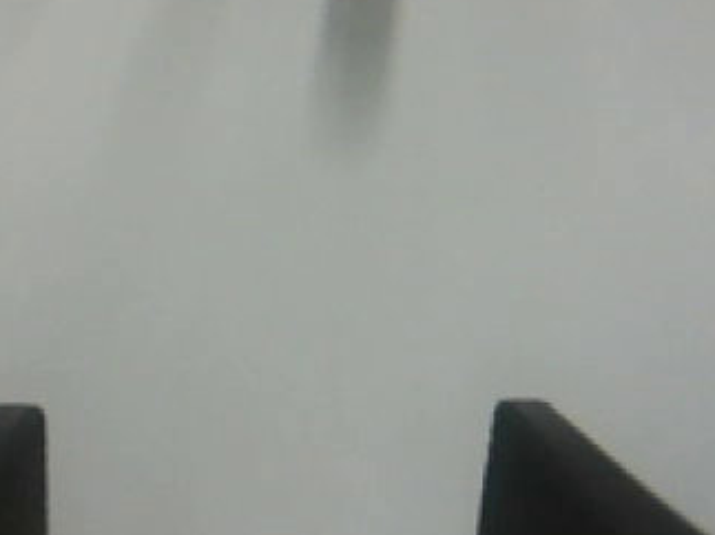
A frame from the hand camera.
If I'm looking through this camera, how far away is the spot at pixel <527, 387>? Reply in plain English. It's roughly 39.0 cm from the lens.
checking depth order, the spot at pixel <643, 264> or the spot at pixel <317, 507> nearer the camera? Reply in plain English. The closer one is the spot at pixel <317, 507>.
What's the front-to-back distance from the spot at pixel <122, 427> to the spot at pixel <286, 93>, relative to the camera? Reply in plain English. 9.0 cm farther.
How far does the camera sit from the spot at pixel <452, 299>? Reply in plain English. Around 41.0 cm.
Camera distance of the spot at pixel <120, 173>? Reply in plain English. The spot at pixel <120, 173> sits about 44.1 cm away.
